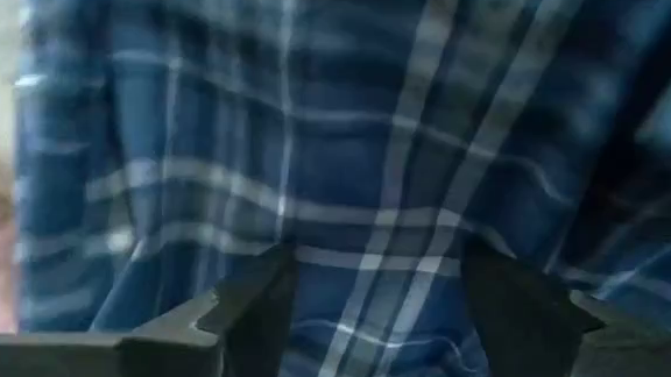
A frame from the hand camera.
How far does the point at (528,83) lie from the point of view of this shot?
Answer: It's roughly 8.7cm from the lens.
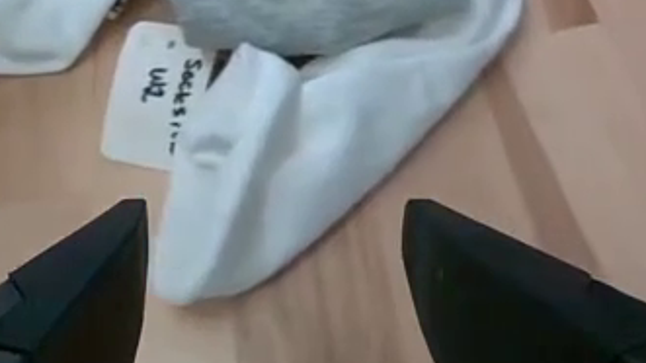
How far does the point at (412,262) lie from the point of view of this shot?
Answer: It's roughly 10.7cm from the lens.
